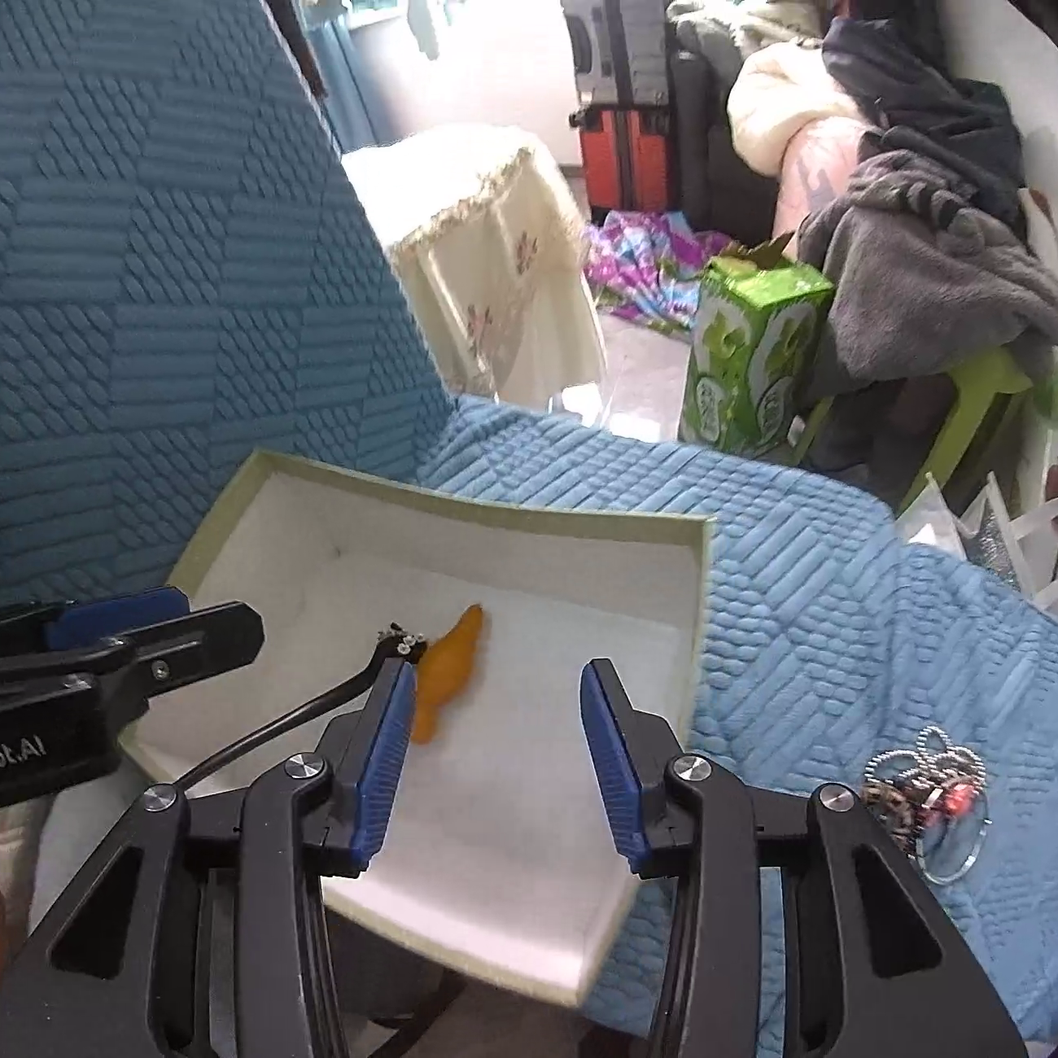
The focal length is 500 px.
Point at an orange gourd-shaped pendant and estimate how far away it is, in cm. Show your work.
Position in the image: (449, 680)
Endpoints: (421, 656), (467, 687)
Size in the image = sqrt((467 - 421)^2 + (687 - 656)^2) = 55 px
Physical size: about 3.0 cm
Depth = focal length * physical size / size in the image = 500 * 3.0 / 55 = 27.3 cm
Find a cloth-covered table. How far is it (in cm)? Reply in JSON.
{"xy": [496, 260], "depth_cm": 47.0}
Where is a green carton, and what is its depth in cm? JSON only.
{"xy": [749, 358], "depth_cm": 56.2}
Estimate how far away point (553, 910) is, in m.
0.196
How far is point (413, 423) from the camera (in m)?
0.361
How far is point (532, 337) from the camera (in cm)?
60.6
